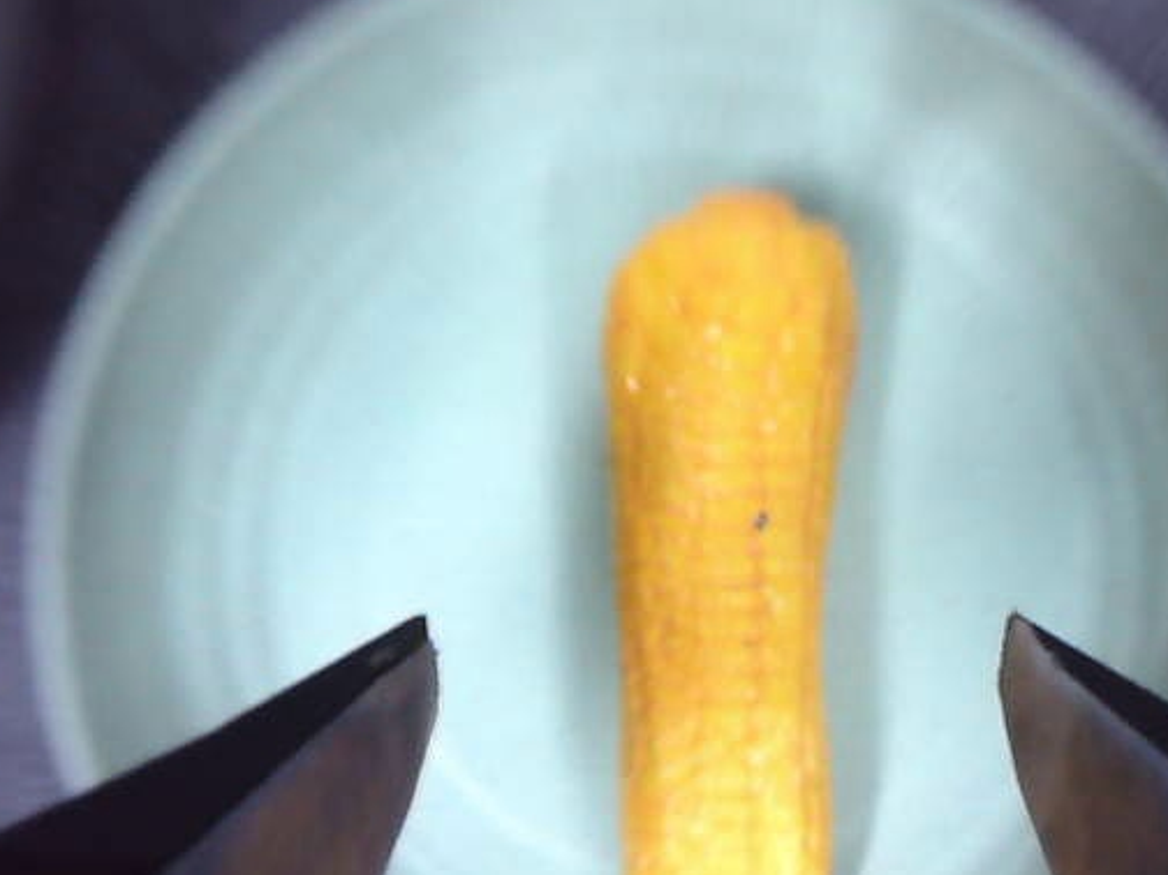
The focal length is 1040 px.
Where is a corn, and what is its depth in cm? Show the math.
Location: (718, 667)
Edge pixels: (618, 589), (824, 589)
Apparent size = 824 - 618 = 206 px
Actual size ~ 3.2 cm
Depth = focal length * actual size / apparent size = 1040 * 3.2 / 206 = 16.2 cm
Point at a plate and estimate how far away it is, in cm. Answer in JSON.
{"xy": [267, 420], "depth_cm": 18.8}
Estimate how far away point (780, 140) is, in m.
0.19
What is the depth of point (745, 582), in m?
0.15
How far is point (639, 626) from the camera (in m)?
0.16
